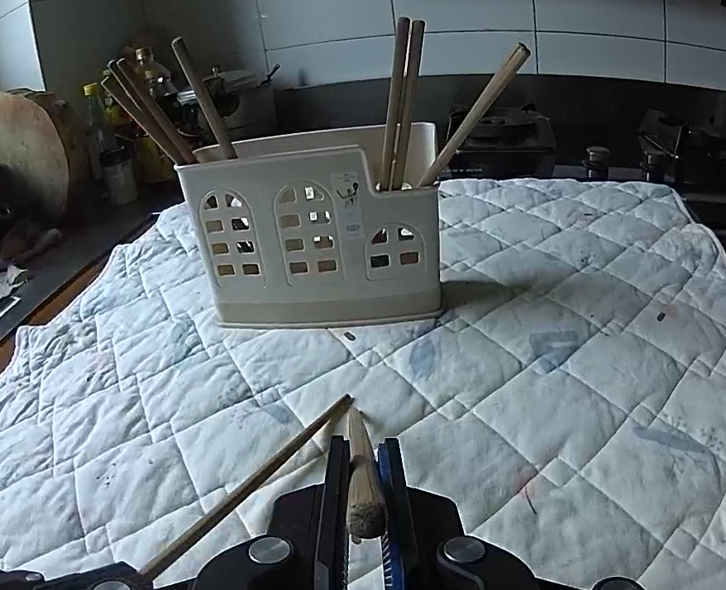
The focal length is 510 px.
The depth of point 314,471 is 0.27 m.
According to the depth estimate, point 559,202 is 0.58 m from the camera.
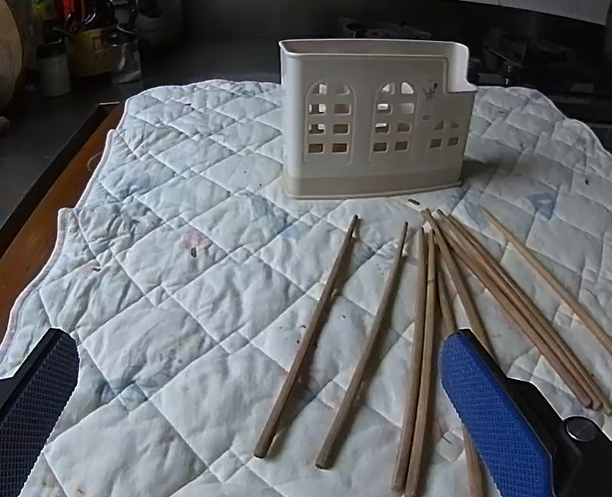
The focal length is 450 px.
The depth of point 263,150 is 0.52 m.
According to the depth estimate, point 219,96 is 0.66 m from the camera.
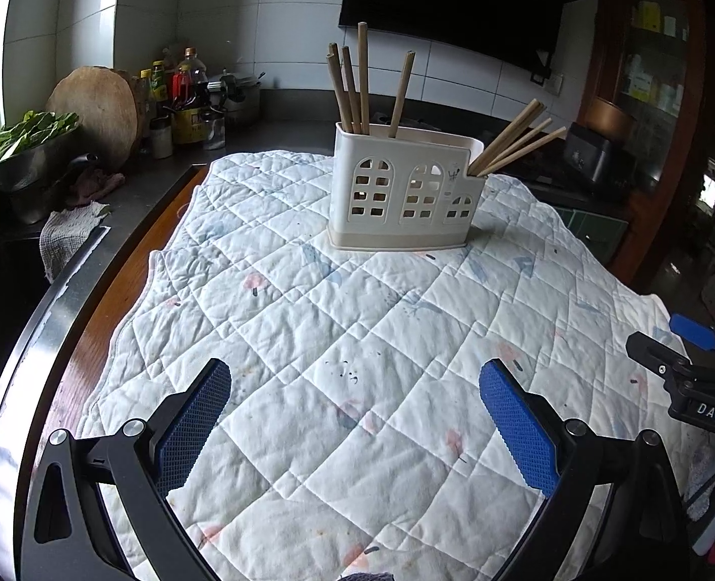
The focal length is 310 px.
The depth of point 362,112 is 0.26 m.
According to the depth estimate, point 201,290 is 0.30 m from the camera.
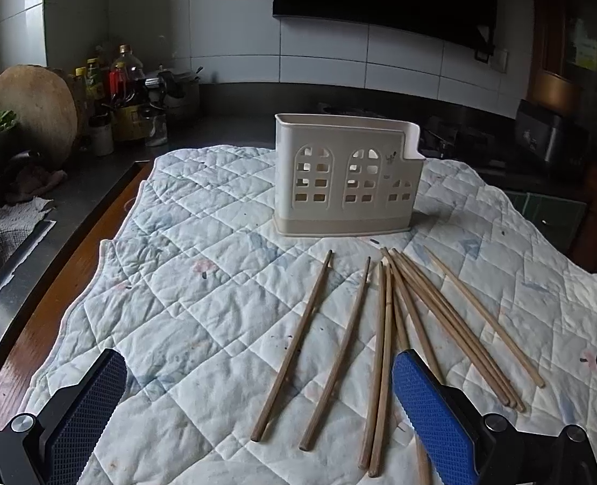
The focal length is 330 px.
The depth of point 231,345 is 0.27 m.
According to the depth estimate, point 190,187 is 0.53 m from the camera.
